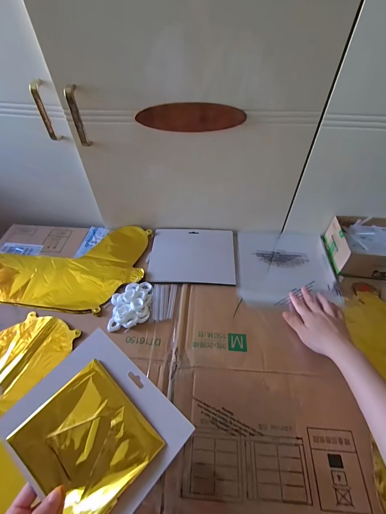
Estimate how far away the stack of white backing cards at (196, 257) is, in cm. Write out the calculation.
Opposite edges: (147, 256), (235, 259)
Actual span ≈ 20.2 cm
Apparent span = √((235 - 147)² + (259 - 256)²) = 88 px
Focal length ≈ 260 px
Depth = focal length × actual span / apparent span = 260 × 20.2 / 88 = 59.7 cm
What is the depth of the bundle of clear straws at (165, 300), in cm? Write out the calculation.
Opposite edges: (165, 284), (161, 321)
Actual span ≈ 7.6 cm
Apparent span = √((165 - 161)² + (321 - 284)²) = 37 px
Depth = focal length × actual span / apparent span = 260 × 7.6 / 37 = 53.4 cm
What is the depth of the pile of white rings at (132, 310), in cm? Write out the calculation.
Opposite edges: (129, 284), (129, 329)
Actual span ≈ 8.8 cm
Apparent span = 329 - 284 = 45 px
Depth = focal length × actual span / apparent span = 260 × 8.8 / 45 = 50.8 cm
